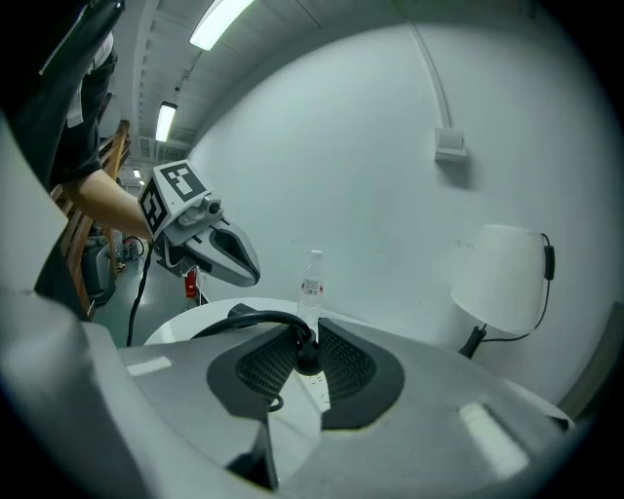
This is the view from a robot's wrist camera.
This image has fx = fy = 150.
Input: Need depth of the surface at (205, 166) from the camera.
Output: 133.7 cm.
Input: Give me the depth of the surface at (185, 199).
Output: 13.7 cm.
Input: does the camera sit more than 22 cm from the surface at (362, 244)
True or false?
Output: True.
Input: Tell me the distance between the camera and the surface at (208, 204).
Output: 17.0 cm.
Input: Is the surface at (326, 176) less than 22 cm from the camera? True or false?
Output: False.
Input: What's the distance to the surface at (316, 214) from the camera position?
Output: 54.1 cm.
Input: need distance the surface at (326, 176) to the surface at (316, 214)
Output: 14.5 cm.
